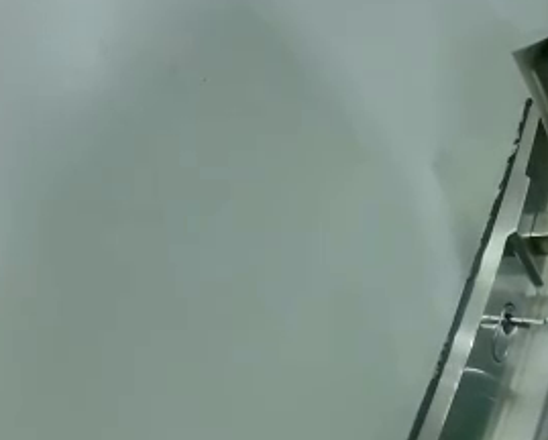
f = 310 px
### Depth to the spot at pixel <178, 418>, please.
0.084 meters

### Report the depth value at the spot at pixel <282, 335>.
0.101 meters

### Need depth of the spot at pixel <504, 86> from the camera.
0.194 meters

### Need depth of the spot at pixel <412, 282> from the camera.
0.128 meters

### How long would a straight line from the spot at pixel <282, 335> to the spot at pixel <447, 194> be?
0.112 meters

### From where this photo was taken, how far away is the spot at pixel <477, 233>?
0.154 meters

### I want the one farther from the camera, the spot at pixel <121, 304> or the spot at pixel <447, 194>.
the spot at pixel <447, 194>

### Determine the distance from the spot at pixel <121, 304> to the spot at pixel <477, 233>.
0.172 meters

